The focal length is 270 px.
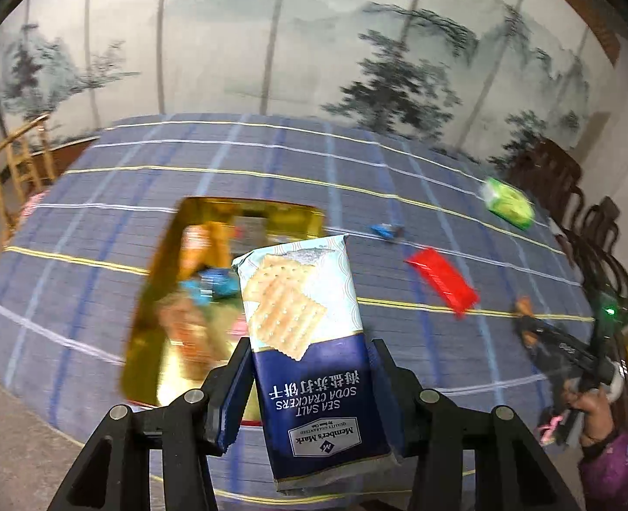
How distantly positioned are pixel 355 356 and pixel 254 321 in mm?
44

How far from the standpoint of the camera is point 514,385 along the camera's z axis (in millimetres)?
255

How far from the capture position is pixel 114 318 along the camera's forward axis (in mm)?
225

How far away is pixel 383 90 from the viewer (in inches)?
37.66

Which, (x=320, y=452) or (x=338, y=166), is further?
(x=338, y=166)

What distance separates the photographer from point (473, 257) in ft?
1.31

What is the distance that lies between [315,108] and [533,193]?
1.21 m

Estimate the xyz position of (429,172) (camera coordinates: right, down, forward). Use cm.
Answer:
(26.8, -19.6, 56.4)

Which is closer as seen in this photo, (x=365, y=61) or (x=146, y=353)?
(x=146, y=353)

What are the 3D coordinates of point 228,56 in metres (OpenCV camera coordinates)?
(-0.345, -0.829, 0.840)

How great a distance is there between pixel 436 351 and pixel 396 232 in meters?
0.18

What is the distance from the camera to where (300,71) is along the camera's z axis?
91.4 centimetres

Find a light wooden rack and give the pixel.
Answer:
[19, 164]

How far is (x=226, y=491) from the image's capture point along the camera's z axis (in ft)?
0.49

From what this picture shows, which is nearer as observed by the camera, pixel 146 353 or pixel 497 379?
pixel 146 353

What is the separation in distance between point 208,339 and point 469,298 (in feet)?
1.08

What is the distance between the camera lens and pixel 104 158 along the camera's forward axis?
41.1 cm

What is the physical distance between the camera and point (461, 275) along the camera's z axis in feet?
1.19

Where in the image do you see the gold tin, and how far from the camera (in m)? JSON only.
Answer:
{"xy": [249, 209], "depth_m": 0.314}
